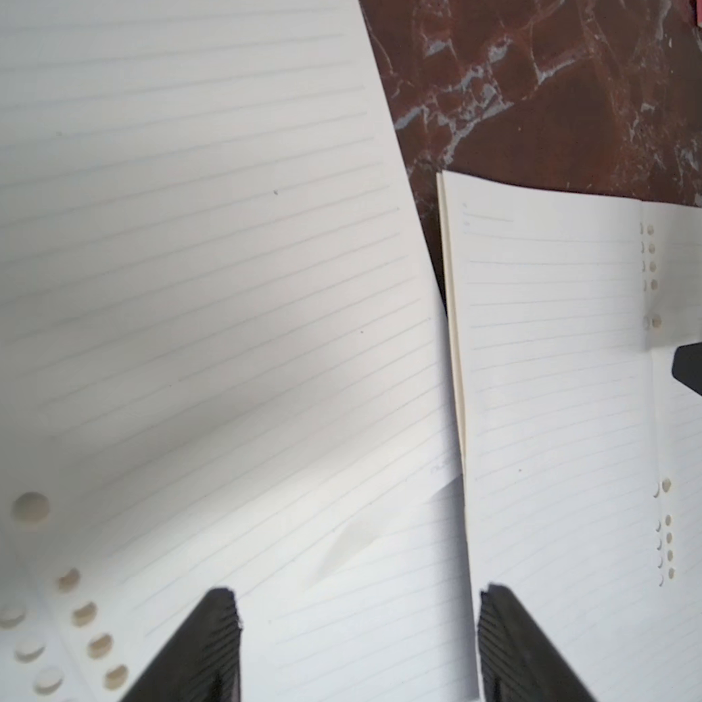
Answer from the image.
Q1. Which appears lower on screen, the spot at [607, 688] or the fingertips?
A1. the spot at [607, 688]

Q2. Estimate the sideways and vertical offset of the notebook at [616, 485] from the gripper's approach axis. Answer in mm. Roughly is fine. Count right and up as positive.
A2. (137, -80)

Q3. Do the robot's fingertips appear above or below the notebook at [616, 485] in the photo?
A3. below

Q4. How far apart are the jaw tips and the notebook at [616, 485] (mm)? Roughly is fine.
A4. 201

